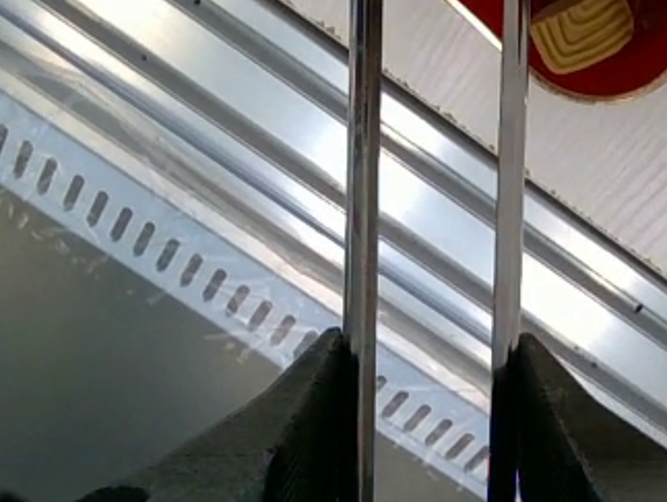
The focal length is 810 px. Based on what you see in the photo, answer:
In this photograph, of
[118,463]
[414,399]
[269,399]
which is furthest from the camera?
[118,463]

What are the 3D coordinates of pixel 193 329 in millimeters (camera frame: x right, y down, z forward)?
(-57, 33, 348)

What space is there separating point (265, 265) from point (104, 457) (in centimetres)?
14.4

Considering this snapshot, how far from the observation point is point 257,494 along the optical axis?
79 millimetres

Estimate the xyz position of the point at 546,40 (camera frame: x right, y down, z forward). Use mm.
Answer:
(61, -61, 228)

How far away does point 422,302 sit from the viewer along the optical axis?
1.022ft

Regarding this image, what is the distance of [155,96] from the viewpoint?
11.99 inches

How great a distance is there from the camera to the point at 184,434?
37.8cm

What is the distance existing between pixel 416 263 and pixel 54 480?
0.228 metres

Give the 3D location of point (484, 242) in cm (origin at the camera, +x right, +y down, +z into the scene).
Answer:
(5.5, -0.3, 29.3)

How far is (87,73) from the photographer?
1.010ft

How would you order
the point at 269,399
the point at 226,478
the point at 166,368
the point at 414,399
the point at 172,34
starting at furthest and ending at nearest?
the point at 166,368, the point at 414,399, the point at 172,34, the point at 269,399, the point at 226,478

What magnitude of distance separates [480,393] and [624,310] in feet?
0.226

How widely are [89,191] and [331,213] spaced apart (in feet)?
0.321

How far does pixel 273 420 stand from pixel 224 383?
0.853 ft

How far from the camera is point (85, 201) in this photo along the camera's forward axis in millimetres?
334

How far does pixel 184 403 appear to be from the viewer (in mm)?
369

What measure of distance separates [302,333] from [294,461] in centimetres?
24.2

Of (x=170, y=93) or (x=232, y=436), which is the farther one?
(x=170, y=93)

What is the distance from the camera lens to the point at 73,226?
0.341 m

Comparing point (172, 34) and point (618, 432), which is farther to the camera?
point (172, 34)

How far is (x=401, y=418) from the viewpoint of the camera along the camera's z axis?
1.116ft

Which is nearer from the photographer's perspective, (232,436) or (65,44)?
(232,436)
